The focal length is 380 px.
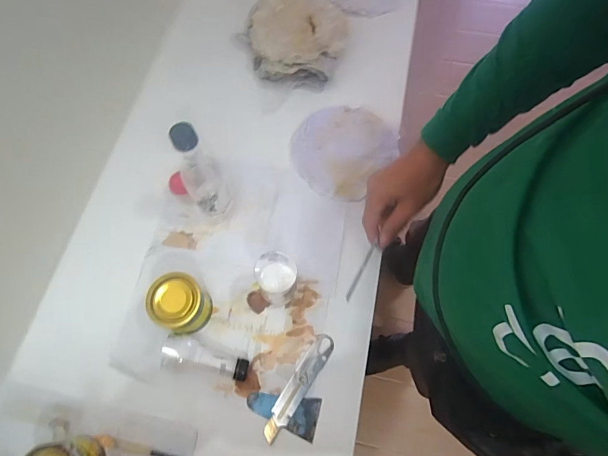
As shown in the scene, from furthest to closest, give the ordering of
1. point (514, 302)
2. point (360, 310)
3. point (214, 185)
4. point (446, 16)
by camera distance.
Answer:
point (446, 16), point (214, 185), point (360, 310), point (514, 302)

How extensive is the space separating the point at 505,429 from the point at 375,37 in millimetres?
729

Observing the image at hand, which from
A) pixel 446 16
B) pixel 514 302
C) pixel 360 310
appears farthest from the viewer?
pixel 446 16

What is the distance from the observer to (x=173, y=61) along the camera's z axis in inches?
27.70

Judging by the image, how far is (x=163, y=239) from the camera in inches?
23.90

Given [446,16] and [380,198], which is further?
[446,16]

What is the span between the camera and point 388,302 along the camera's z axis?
1309 mm

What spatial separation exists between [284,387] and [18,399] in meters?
0.380

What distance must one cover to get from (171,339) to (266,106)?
1.455ft

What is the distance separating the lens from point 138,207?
2.063 ft

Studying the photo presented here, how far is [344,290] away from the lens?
0.579 m

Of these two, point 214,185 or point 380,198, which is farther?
point 214,185

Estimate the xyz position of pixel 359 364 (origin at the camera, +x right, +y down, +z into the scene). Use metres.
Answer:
(0.076, 0.190, 0.540)

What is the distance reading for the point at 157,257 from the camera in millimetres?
597

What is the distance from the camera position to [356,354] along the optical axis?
0.544 m

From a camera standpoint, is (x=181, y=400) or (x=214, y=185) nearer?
(x=181, y=400)

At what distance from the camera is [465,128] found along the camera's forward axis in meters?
0.455

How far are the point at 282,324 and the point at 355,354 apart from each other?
0.368ft

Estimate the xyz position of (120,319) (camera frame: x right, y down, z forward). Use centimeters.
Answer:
(-27.8, 13.9, 56.2)

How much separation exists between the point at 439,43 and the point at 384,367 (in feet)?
5.040

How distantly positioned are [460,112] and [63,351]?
0.622 meters

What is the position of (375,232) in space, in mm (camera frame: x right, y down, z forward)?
(95, 6, 520)

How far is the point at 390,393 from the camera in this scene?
4.060ft
